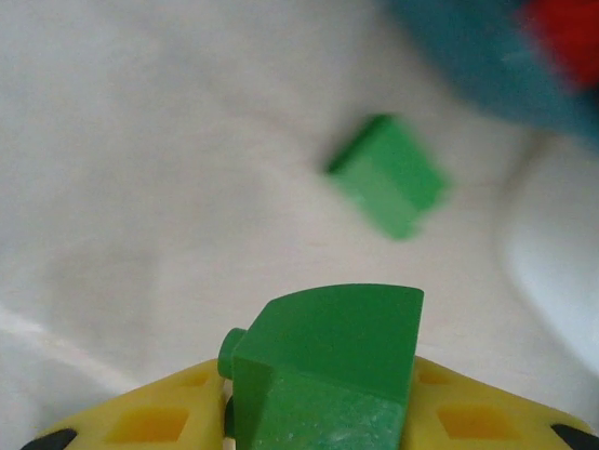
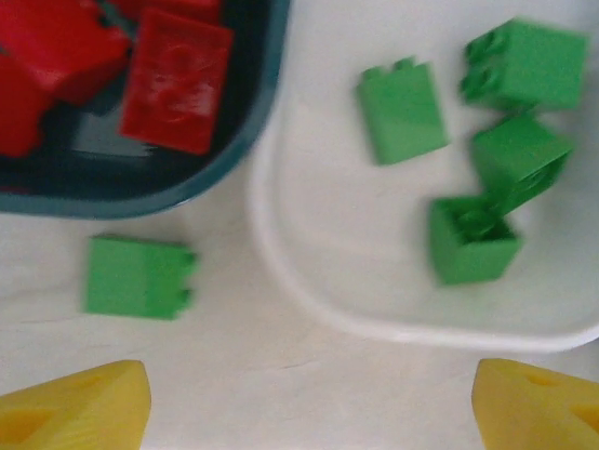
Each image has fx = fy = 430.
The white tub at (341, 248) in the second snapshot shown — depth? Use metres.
Roughly 0.202 meters.
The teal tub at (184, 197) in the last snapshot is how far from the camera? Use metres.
Roughly 0.123 meters.
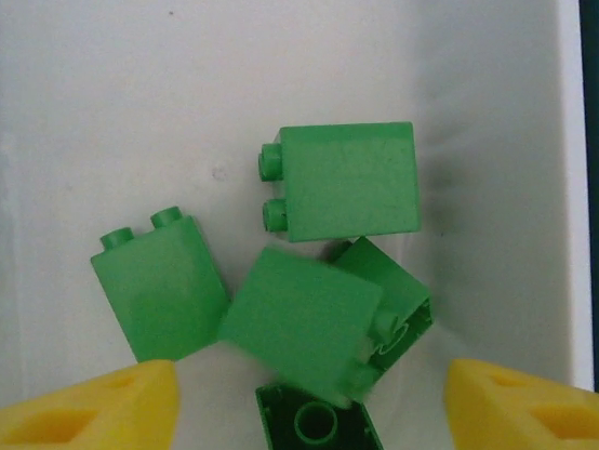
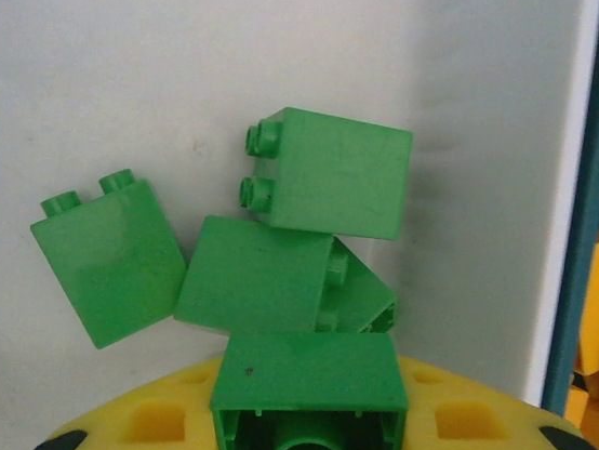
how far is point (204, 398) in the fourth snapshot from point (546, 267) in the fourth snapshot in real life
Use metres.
Approximately 0.084 meters.
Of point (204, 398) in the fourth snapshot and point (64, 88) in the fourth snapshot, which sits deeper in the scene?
I'd go with point (64, 88) in the fourth snapshot.
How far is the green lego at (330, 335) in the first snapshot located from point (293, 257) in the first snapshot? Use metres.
About 0.088 meters.
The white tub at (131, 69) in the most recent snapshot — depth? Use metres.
Around 0.124 meters.
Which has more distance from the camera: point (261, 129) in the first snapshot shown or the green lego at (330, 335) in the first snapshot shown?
It would be point (261, 129) in the first snapshot shown.
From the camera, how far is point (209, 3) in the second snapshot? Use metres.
0.148 meters.
